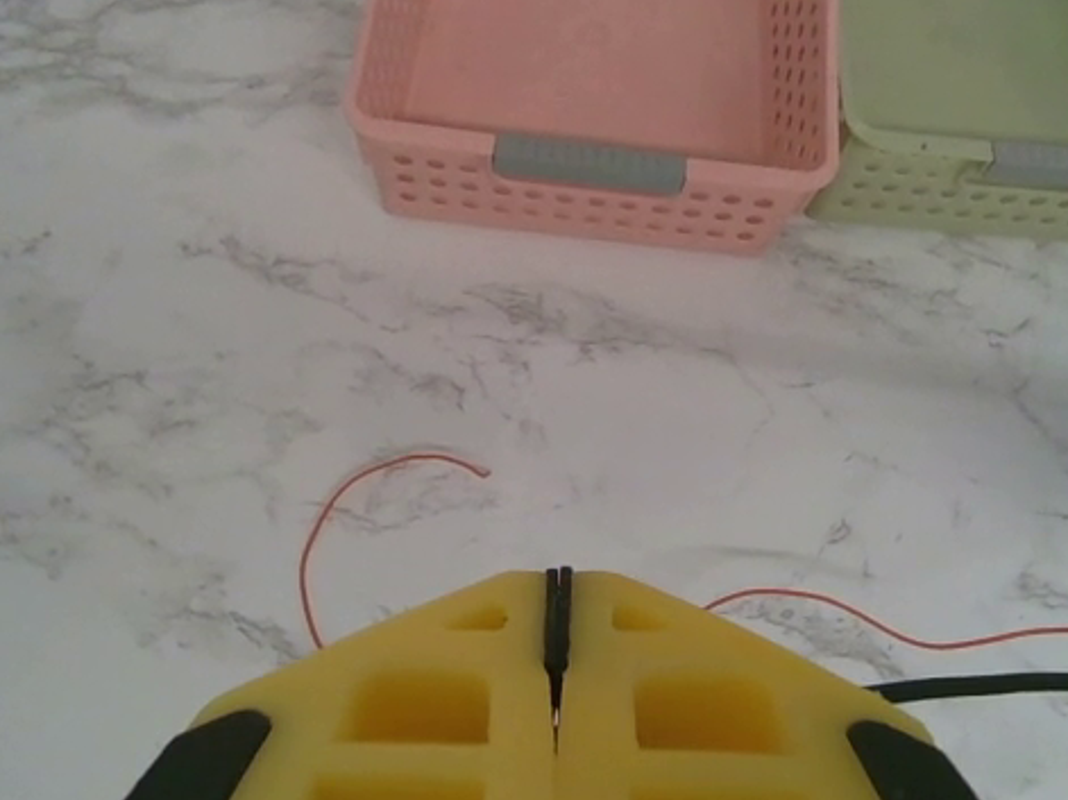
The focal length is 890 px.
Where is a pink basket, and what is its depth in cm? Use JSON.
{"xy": [595, 55], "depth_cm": 49.0}
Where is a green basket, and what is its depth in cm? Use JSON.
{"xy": [1055, 66], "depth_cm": 51.0}
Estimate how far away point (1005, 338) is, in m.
0.44
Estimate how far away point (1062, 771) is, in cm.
35.5
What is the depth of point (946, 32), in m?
0.52
